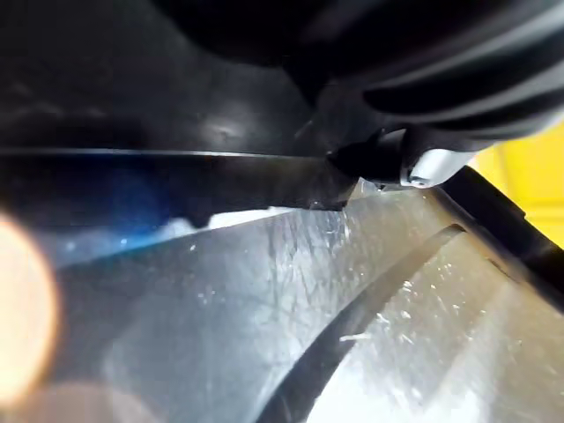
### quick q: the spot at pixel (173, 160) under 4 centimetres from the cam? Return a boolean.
False

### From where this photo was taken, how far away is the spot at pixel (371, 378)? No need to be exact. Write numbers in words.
Nine centimetres.

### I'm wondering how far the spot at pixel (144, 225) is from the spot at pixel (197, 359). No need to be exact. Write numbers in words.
Four centimetres.

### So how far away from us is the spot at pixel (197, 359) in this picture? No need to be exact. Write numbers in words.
Seven centimetres.

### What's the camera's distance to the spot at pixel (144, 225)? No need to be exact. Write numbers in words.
Seven centimetres.

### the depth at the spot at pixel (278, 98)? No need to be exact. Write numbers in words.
Seven centimetres.

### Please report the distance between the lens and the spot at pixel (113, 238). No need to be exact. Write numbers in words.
Seven centimetres.

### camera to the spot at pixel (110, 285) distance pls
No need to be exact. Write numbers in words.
Six centimetres.

